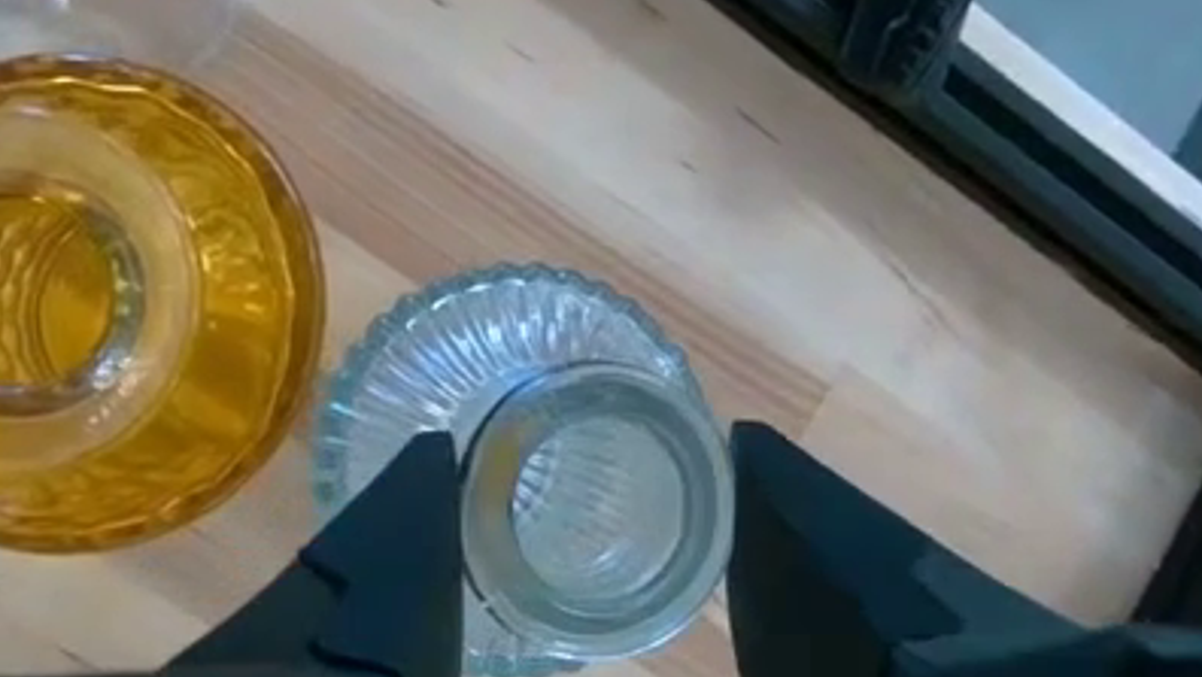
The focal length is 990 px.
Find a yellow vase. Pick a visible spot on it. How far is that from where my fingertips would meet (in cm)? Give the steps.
Where the fingertips would meet: pixel (585, 475), depth: about 10.9 cm
Yellow vase: pixel (62, 280), depth: about 12.8 cm
Forward = object depth - fingertip depth = 12.8 - 10.9 = 1.9 cm
Right of the fingertips: about -6.6 cm
Down from the fingertips: about -2.2 cm
Straight-line distance = sqrt(forward^2 + right^2 + down^2) = sqrt(1.9^2 + (-6.6)^2 + (-2.2)^2) = 7.2 cm
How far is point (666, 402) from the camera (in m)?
0.105
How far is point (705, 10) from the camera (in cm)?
24.0
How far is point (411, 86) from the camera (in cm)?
22.8
